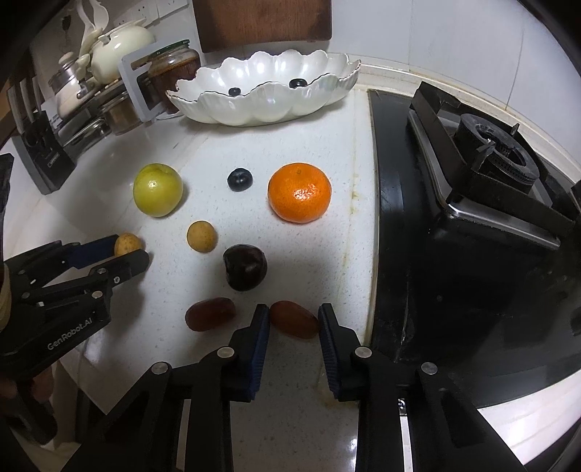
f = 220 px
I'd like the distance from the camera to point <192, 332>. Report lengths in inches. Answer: roughly 5.0in
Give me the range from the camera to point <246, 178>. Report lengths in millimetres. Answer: roughly 181mm
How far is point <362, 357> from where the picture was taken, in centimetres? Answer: roughly 7.3cm
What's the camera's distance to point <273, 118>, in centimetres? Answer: roughly 22.0cm
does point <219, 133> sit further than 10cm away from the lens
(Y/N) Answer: Y
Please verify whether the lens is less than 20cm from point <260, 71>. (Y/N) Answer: N
